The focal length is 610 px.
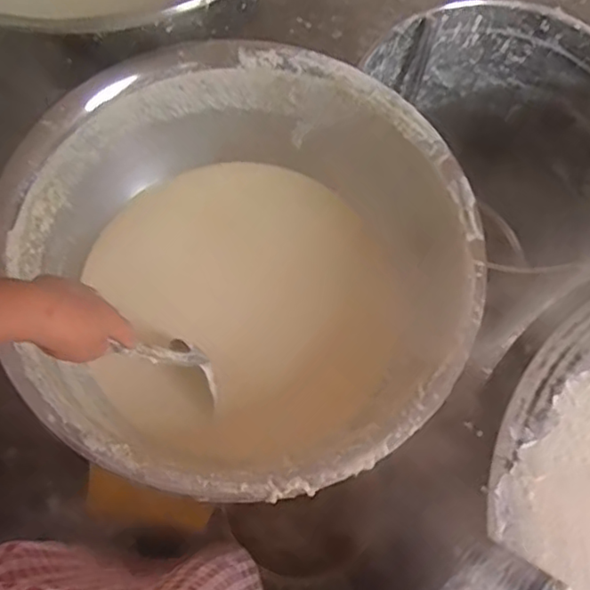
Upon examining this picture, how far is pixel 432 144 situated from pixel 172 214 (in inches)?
14.13

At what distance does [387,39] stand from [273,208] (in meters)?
0.404

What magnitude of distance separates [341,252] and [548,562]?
1.539ft

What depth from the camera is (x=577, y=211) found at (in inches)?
49.65

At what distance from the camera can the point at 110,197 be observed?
2.742 feet

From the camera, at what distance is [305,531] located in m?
1.001

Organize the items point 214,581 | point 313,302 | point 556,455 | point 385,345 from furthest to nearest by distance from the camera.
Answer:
point 313,302 > point 385,345 > point 556,455 > point 214,581

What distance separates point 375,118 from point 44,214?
42.9 cm

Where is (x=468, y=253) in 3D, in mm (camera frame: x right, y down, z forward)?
(197, -44, 716)

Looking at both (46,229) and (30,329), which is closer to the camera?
(30,329)

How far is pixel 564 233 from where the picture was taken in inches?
50.33

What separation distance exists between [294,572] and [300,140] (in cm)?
69.6

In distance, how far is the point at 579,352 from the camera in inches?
25.00

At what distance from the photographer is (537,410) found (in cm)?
60.6

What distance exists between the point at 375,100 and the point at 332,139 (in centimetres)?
8.8

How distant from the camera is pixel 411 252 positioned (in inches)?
30.97

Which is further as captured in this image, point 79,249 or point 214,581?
point 79,249

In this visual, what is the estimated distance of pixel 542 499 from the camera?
0.567m

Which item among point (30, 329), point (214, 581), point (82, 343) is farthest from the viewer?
point (214, 581)

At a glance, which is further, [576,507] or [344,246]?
[344,246]

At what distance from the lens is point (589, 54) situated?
113.0cm

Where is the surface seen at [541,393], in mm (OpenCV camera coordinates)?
(246, 101, 615)

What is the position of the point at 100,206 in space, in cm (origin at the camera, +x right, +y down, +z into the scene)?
(-26.2, -11.5, 83.1)
